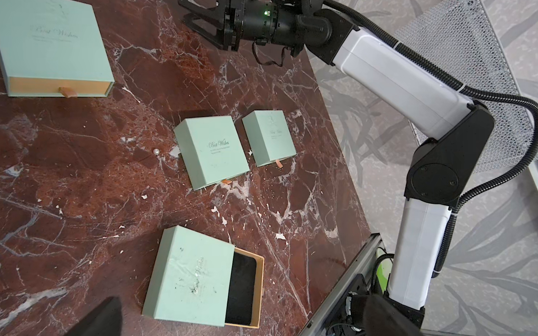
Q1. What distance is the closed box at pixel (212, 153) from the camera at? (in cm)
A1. 34.4

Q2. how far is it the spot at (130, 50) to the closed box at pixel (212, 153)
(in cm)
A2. 17.9

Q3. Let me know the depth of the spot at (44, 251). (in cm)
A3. 20.5

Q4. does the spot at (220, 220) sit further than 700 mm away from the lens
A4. no

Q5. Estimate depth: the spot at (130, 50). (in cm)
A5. 32.9

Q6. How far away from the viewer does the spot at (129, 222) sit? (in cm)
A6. 26.8

